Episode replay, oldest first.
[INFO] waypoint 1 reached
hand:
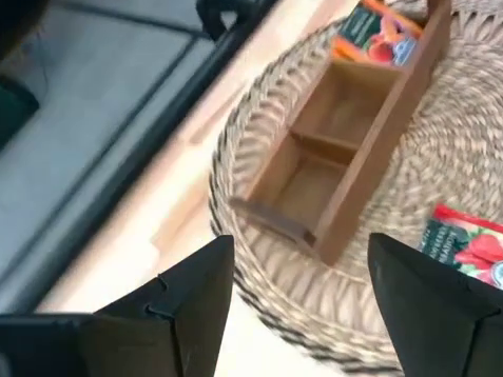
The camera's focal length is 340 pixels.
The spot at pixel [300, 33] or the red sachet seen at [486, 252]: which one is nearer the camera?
The red sachet seen at [486, 252].
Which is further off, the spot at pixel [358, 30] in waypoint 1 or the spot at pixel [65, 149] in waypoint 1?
It's the spot at pixel [65, 149] in waypoint 1.
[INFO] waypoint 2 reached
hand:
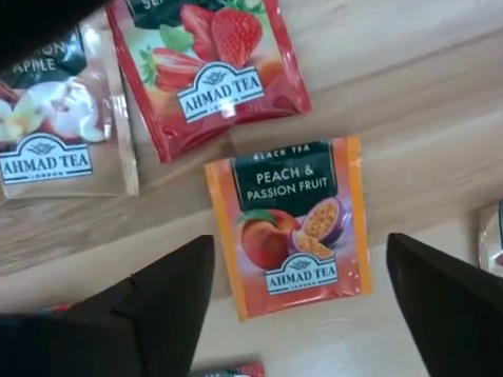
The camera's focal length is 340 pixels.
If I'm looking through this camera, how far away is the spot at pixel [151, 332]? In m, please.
Approximately 0.066 m.
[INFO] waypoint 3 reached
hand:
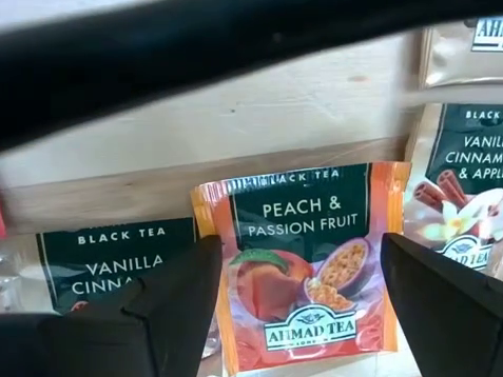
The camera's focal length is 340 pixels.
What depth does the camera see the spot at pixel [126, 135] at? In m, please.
Somewhere near 0.094 m.
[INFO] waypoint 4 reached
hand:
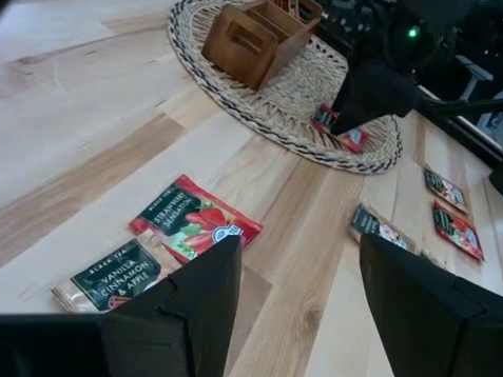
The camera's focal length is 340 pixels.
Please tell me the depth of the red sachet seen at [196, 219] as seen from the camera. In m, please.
Roughly 0.253 m.
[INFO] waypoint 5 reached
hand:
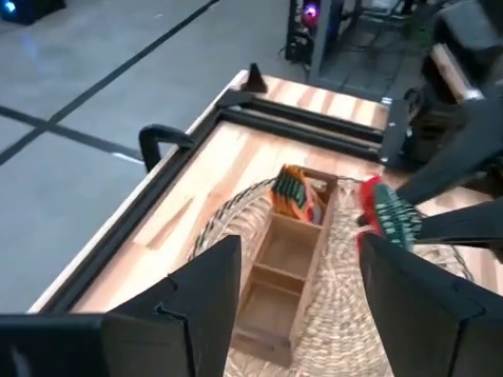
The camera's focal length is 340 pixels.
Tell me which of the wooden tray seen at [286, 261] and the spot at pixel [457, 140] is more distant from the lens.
The wooden tray seen at [286, 261] is the more distant one.
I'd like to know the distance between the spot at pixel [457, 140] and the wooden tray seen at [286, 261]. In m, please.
roughly 0.314 m
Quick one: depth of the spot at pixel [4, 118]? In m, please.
Estimated at 2.048 m.
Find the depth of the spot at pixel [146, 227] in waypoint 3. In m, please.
Maybe 0.103 m.
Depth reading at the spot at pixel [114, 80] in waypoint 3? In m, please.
Somewhere near 0.088 m.
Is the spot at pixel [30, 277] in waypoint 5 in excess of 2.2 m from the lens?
No
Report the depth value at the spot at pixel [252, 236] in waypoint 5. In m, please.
Roughly 0.483 m from the viewpoint.
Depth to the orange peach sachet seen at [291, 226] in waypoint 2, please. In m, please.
I'd estimate 0.152 m.
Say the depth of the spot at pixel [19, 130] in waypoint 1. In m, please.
It's 2.400 m away.
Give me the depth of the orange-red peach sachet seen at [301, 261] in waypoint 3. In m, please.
The orange-red peach sachet seen at [301, 261] in waypoint 3 sits about 0.110 m away.
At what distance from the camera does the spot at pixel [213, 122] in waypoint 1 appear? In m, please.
The camera is 0.405 m from the spot at pixel [213, 122] in waypoint 1.
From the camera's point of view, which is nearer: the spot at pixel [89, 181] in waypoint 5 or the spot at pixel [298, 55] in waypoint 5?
Closer: the spot at pixel [89, 181] in waypoint 5
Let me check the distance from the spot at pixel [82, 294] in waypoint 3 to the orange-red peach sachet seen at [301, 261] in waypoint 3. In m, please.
approx 0.068 m
